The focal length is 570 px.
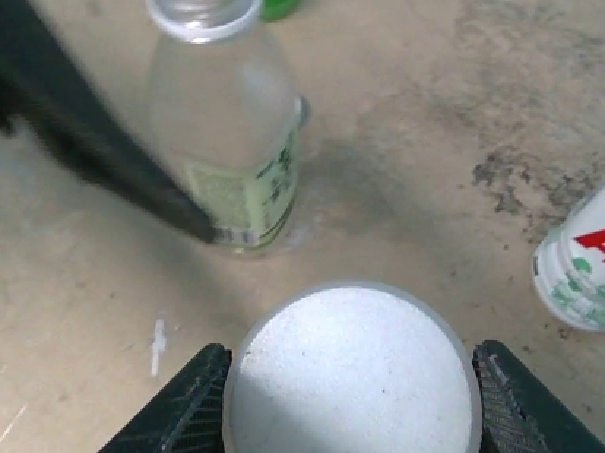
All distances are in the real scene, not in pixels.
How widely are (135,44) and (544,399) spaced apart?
437mm

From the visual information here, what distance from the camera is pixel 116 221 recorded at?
14.82 inches

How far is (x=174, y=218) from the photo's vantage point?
0.156 metres

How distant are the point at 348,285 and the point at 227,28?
0.448ft

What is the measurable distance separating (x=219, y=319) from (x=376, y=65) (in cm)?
22.6

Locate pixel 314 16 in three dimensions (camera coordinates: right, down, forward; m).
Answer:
(0.010, -0.172, 0.458)

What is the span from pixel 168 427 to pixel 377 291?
0.039m

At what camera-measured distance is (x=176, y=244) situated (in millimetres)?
369

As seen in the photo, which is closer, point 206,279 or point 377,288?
point 377,288

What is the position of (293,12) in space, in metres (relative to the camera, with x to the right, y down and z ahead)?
(-0.008, -0.176, 0.460)

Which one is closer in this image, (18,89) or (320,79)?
(18,89)

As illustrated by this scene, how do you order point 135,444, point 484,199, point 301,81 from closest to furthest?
1. point 135,444
2. point 484,199
3. point 301,81

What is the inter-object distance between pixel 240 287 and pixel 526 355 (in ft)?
0.577

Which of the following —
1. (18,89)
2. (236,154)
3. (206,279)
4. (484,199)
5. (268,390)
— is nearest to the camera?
(268,390)

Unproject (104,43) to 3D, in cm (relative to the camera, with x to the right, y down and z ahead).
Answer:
(-15.3, -14.2, 44.4)

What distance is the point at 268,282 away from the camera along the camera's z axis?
35.7cm

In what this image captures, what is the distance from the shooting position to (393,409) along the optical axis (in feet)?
0.275

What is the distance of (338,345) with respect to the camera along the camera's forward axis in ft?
0.295

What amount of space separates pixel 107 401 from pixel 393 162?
229mm

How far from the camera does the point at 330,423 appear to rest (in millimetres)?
84

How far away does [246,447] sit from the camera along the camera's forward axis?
79 mm

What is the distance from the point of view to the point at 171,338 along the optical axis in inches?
13.50

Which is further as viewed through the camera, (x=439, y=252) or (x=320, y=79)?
(x=320, y=79)
